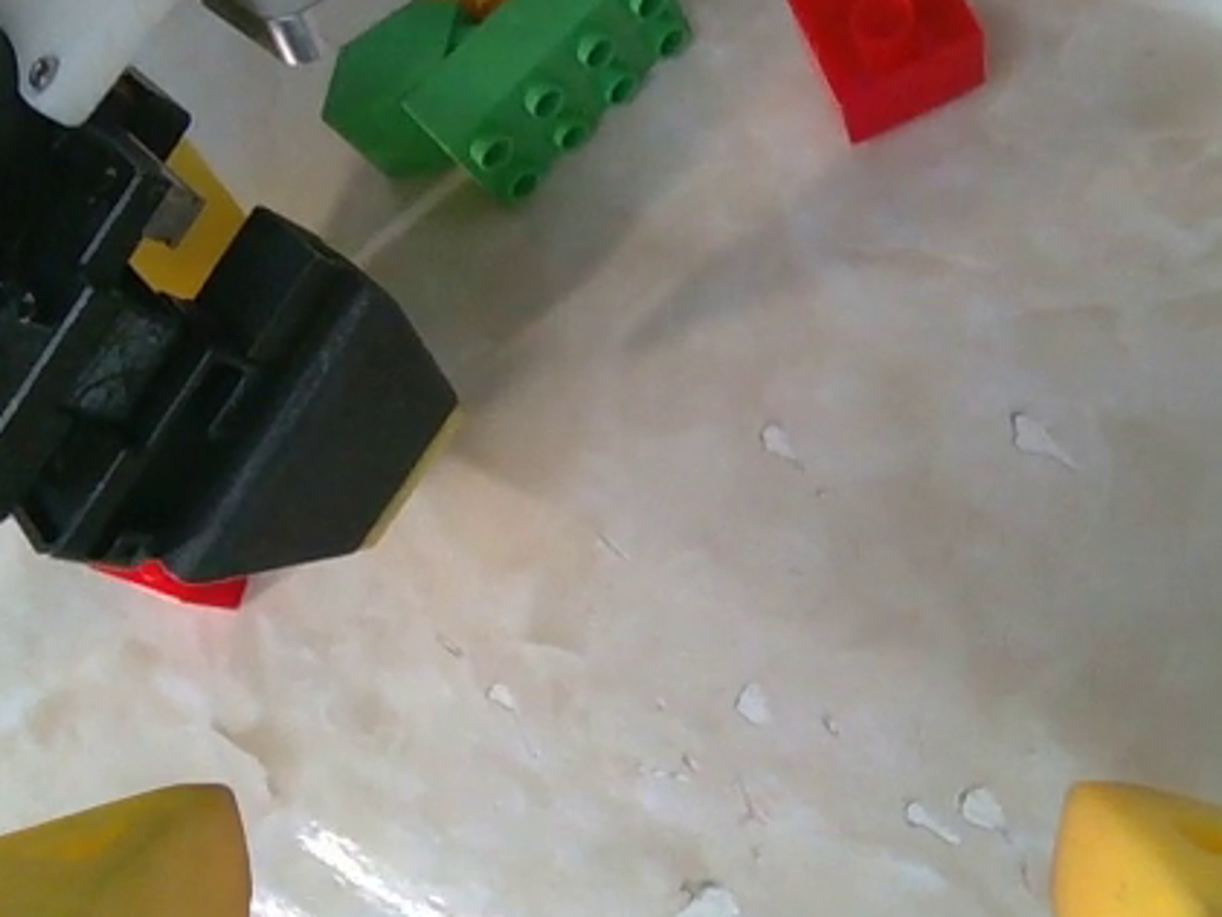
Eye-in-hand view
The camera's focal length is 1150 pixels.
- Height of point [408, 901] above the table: 0 cm
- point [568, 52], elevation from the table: 3 cm
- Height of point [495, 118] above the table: 3 cm
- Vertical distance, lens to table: 24 cm
